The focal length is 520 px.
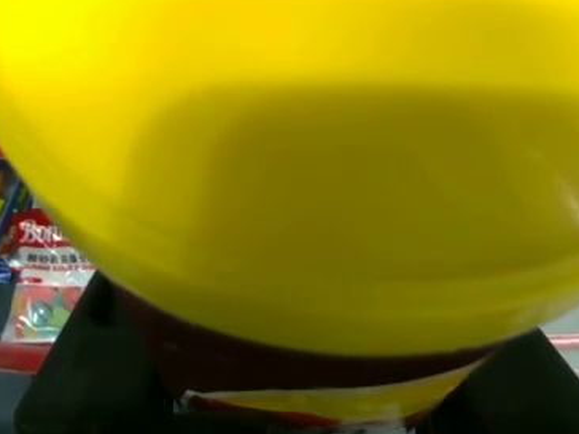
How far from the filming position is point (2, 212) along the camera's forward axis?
62.9 centimetres

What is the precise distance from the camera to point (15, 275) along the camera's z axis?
0.605 metres

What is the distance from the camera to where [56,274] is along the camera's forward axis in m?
0.595

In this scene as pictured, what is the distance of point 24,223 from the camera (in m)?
0.615
